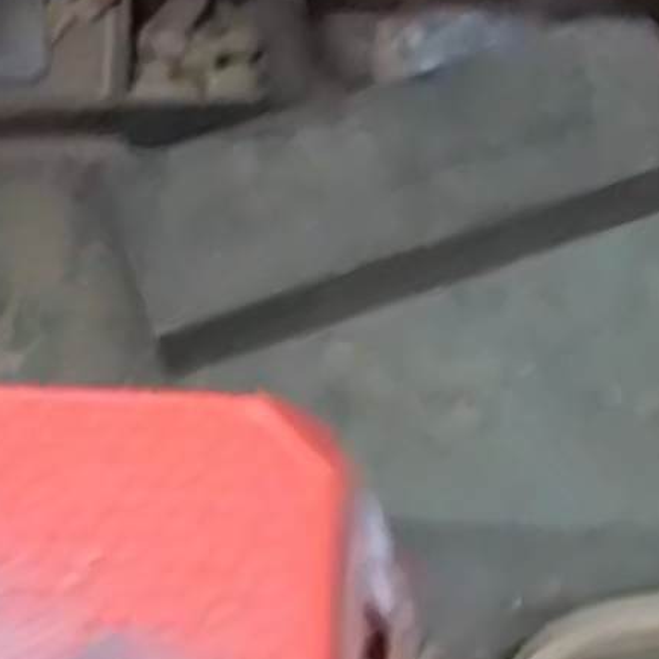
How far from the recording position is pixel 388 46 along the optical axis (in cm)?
106.4

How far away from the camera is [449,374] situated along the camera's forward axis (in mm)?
993

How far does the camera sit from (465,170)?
96.6 cm

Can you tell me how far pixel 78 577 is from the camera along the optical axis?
436 millimetres

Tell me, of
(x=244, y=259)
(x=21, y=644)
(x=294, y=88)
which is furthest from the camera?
(x=294, y=88)

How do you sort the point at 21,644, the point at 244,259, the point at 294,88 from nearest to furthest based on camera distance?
the point at 21,644, the point at 244,259, the point at 294,88

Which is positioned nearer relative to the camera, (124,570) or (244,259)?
(124,570)

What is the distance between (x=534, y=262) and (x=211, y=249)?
0.919 feet

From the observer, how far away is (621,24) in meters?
1.019

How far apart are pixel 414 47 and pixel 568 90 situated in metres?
0.151

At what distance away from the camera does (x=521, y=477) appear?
971 millimetres

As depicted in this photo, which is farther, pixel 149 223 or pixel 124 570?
pixel 149 223

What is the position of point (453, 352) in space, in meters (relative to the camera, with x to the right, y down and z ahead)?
(0.105, 0.019, 0.995)

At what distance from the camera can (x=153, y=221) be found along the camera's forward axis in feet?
3.207

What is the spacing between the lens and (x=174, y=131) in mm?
1003

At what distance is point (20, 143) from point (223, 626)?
2.601 ft

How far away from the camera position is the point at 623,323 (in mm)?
1000

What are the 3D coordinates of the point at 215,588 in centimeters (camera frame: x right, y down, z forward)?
(-4.1, 9.4, 43.3)

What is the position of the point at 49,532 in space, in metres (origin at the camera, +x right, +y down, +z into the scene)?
(-0.104, 0.075, 0.441)

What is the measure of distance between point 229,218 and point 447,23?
28.3 cm

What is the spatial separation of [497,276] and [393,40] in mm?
242

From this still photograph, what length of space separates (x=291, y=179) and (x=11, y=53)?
303 millimetres

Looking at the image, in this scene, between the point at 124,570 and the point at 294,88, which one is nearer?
the point at 124,570
